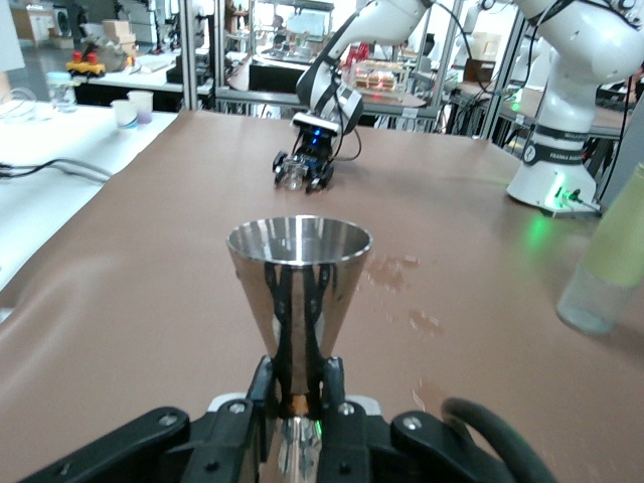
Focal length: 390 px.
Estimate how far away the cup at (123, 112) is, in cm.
110.0
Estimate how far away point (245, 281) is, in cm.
12.0
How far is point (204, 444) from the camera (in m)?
0.097
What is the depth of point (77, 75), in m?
1.851
